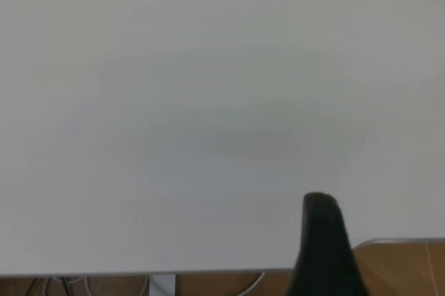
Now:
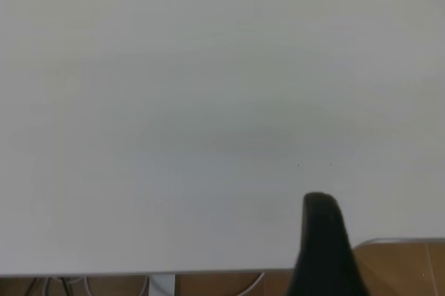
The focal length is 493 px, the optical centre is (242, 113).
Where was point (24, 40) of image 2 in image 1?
[24, 40]
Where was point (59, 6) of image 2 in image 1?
[59, 5]
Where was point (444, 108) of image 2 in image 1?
[444, 108]
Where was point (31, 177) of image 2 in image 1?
[30, 176]
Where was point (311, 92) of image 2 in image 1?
[310, 92]
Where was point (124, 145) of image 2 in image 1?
[123, 145]
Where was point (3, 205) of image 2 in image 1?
[2, 204]
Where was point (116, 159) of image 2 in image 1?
[115, 159]
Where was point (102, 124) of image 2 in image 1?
[101, 124]
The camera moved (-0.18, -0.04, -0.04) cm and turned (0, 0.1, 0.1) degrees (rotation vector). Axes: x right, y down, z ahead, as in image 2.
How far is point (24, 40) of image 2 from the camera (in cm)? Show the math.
In image 1: (24, 40)
Lens distortion: small
Without the rotation = (24, 40) rotated by (0, -0.1, -0.1) degrees = (23, 40)
Shift in x = 23 - 24 = -1 px, too small to triangulate
Depth: about 56.1 cm
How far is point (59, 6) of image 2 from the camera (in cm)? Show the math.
In image 1: (59, 5)
Lens distortion: small
Without the rotation = (59, 5) rotated by (0, -0.1, -0.1) degrees = (58, 5)
Shift in x = 58 - 59 = -1 px, too small to triangulate
Depth: about 58.0 cm
